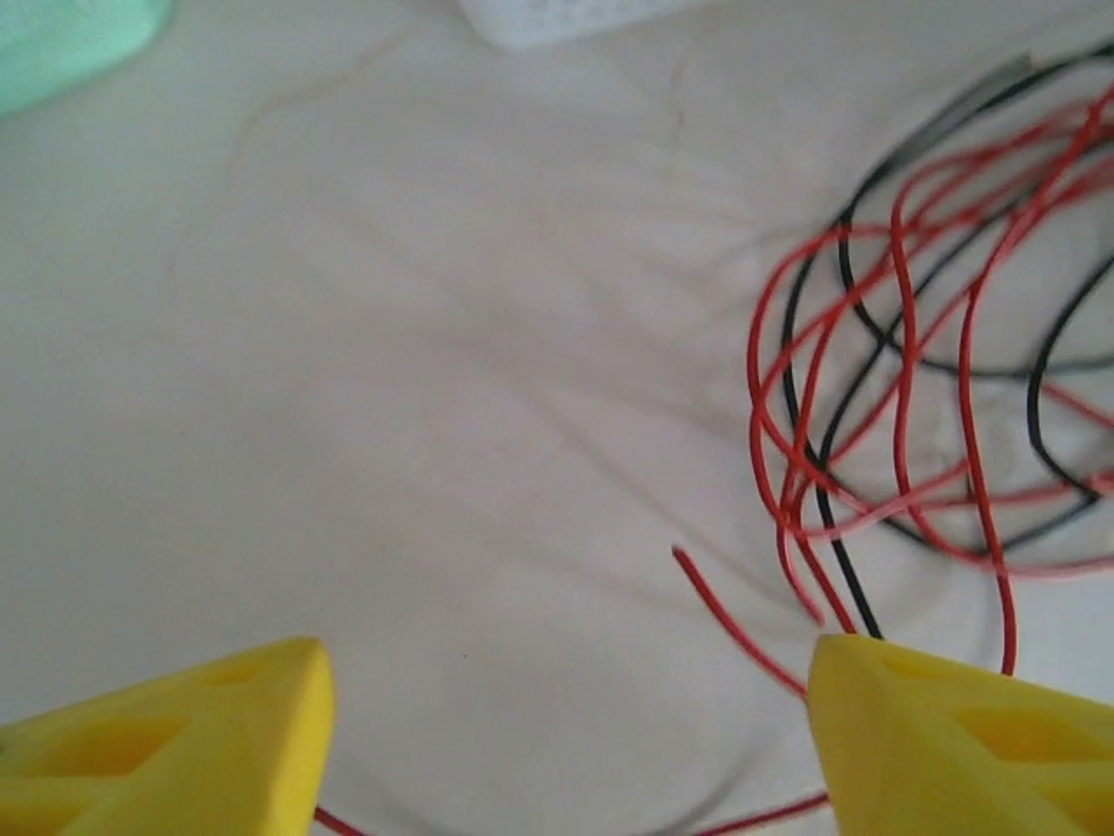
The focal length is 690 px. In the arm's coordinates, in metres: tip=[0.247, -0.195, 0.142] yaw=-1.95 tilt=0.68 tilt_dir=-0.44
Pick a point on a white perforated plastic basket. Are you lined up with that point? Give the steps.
White perforated plastic basket: at (516, 25)
Spot straight below the gripper: (552, 618)
Error right in the picture ≈ -0.010 m
Error up in the picture ≈ 0.196 m
Picture right, in the arm's axes = (cos(yaw), sin(yaw)) = (cos(-1.95), sin(-1.95)) = (-0.370, -0.929)
Picture up, in the arm's axes = (-sin(yaw), cos(yaw)) = (0.929, -0.370)
Move = error right · picture right + error up · picture up = -0.010 · (-0.370, -0.929) + 0.196 · (0.929, -0.370) = (0.186, -0.063) m
Target = tip + move = (0.247, -0.195) + (0.186, -0.063) = (0.433, -0.258) m
Distance to move = √(0.186² + (-0.063)²) = 0.196 m
Lined up (within 0.02 m)? 0.196 ≥ 0.02, so no
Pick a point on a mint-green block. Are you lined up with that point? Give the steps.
Mint-green block: at (56, 42)
Spot straight below the gripper: (552, 618)
Error right in the picture ≈ -0.167 m
Error up in the picture ≈ 0.192 m
Picture right, in the arm's axes = (cos(yaw), sin(yaw)) = (cos(-1.95), sin(-1.95)) = (-0.370, -0.929)
Picture up, in the arm's axes = (-sin(yaw), cos(yaw)) = (0.929, -0.370)
Move = error right · picture right + error up · picture up = -0.167 · (-0.370, -0.929) + 0.192 · (0.929, -0.370) = (0.240, 0.084) m
Target = tip + move = (0.247, -0.195) + (0.240, 0.084) = (0.487, -0.111) m
Distance to move = √(0.240² + 0.084²) = 0.254 m
Lined up (within 0.02 m)? 0.254 ≥ 0.02, so no
